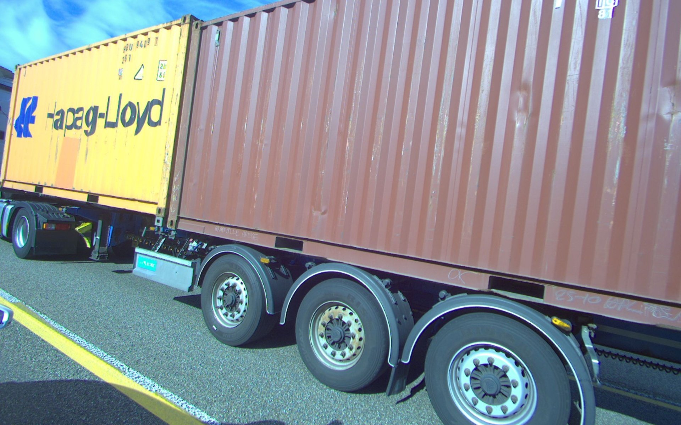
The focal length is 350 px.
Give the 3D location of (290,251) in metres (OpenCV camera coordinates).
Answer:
(-0.55, 0.30, 3.76)

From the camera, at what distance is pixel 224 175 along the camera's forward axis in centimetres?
403

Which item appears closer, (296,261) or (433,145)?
(433,145)

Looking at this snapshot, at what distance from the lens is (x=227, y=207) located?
397 cm

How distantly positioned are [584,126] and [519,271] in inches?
41.0

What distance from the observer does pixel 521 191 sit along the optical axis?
8.16 feet

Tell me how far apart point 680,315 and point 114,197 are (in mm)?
6316

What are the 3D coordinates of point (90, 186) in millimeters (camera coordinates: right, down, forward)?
(-4032, -554, 5606)

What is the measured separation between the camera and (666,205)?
2.09 metres

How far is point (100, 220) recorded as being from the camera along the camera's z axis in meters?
6.38

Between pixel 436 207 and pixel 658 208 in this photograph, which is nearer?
pixel 658 208

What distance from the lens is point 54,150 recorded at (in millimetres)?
6340

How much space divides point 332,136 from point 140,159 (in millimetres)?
3212

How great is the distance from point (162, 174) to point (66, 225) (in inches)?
141

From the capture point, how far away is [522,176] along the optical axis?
8.12ft

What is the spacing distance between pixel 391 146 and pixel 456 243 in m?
0.95

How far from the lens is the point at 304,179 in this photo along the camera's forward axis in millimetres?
3423

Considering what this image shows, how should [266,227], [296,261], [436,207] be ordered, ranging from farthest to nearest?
1. [296,261]
2. [266,227]
3. [436,207]

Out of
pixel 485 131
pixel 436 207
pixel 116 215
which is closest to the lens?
pixel 485 131

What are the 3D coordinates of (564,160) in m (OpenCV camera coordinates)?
(1.50, -0.40, 2.36)

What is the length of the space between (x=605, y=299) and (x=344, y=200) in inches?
80.0

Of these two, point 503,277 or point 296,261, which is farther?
point 296,261

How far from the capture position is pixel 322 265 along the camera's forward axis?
13.0 feet
